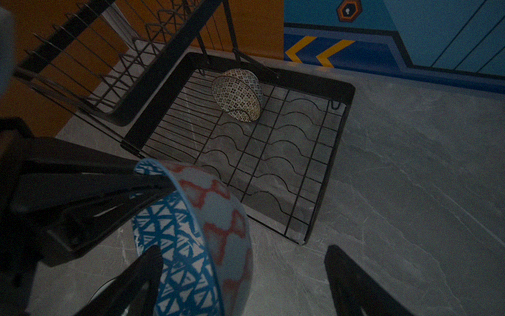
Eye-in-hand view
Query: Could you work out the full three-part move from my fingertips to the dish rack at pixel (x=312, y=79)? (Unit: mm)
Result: Right 140 millimetres, up 50 millimetres, forward 321 millimetres.
